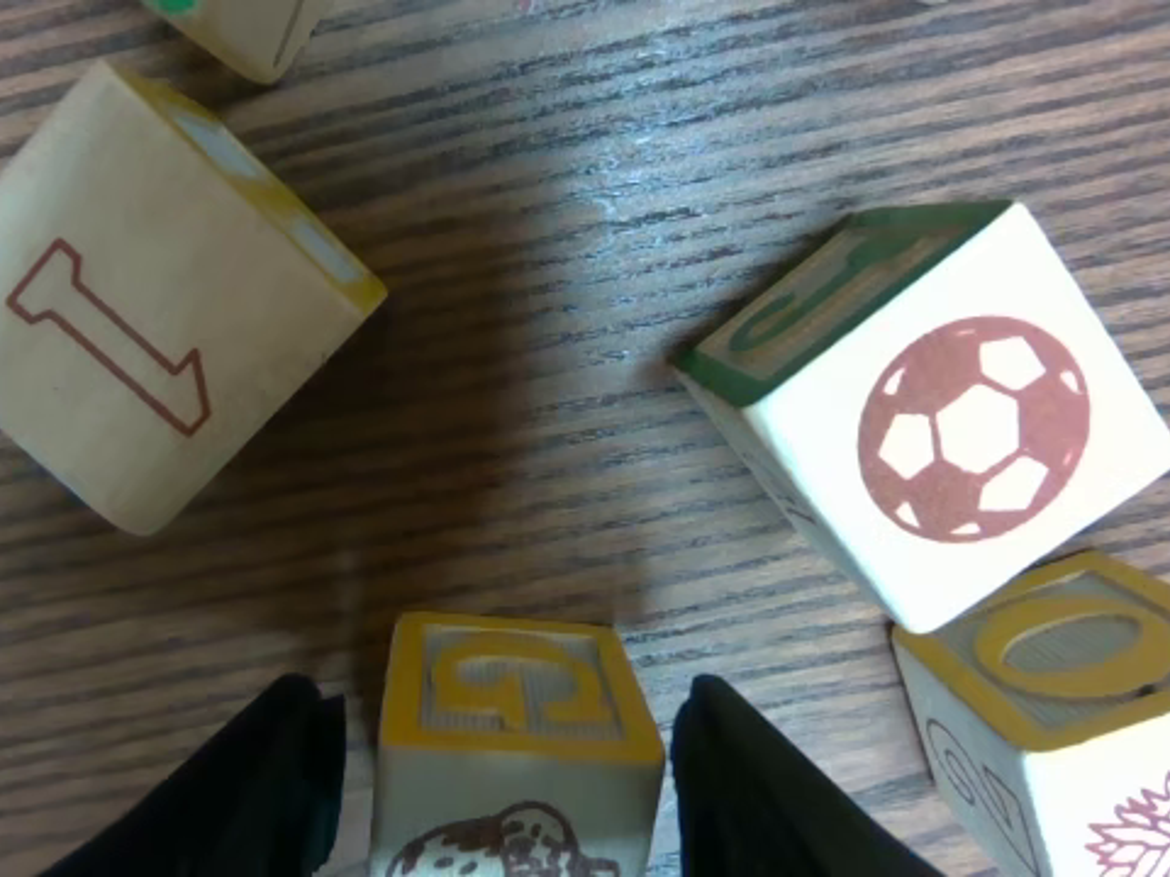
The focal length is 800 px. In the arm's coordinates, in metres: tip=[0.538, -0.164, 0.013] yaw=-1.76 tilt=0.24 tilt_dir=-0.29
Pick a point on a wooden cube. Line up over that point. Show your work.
Wooden cube: at (135, 295)
Going straight down, the gripper lands at: (474, 720)
Offset right in the picture ≈ -0.030 m
Offset up in the picture ≈ 0.050 m
Picture right, in the arm's axes = (cos(yaw), sin(yaw)) = (cos(-1.76), sin(-1.76)) = (-0.188, -0.982)
Picture up, in the arm's axes = (-sin(yaw), cos(yaw)) = (0.982, -0.188)
Move = offset right · picture right + offset up · picture up = -0.030 · (-0.188, -0.982) + 0.050 · (0.982, -0.188) = (0.055, 0.020) m
Goal = tip + move = (0.538, -0.164) + (0.055, 0.020) = (0.593, -0.144) m
Distance to move = √(0.055² + 0.020²) = 0.059 m
Already lined up (within 0.02 m)? 0.059 ≥ 0.02, so no
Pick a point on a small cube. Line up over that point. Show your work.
Small cube: at (915, 388)
Going straight down, the gripper lands at: (474, 720)
Offset right in the picture ≈ 0.039 m
Offset up in the picture ≈ 0.043 m
Picture right, in the arm's axes = (cos(yaw), sin(yaw)) = (cos(-1.76), sin(-1.76)) = (-0.188, -0.982)
Picture up, in the arm's axes = (-sin(yaw), cos(yaw)) = (0.982, -0.188)
Move = offset right · picture right + offset up · picture up = 0.039 · (-0.188, -0.982) + 0.043 · (0.982, -0.188) = (0.035, -0.046) m
Goal = tip + move = (0.538, -0.164) + (0.035, -0.046) = (0.573, -0.210) m
Distance to move = √(0.035² + (-0.046)²) = 0.058 m
Already lined up (within 0.02 m)? 0.058 ≥ 0.02, so no
